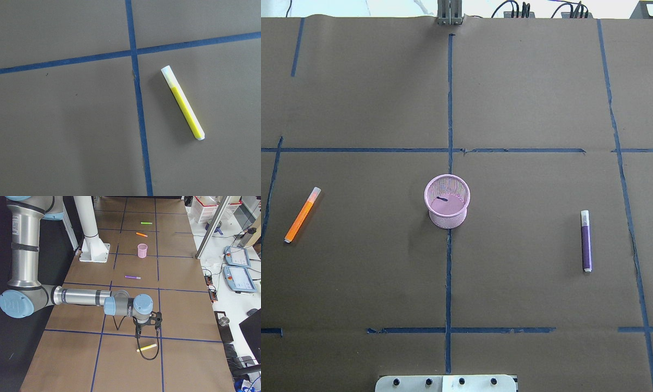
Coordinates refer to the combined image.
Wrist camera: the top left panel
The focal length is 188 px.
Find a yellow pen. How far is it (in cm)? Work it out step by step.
Location: (182, 103)
Endpoints: (164, 67), (201, 139)
Apparent span = √((201 − 164)² + (139 − 67)²) = 81 px
Real span ≈ 13.2 cm
Distance from the camera = focal length × real span / apparent span = 188 × 13.2 / 81 = 30.6 cm
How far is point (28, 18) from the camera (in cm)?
33.6
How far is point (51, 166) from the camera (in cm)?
34.2
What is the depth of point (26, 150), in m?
0.35
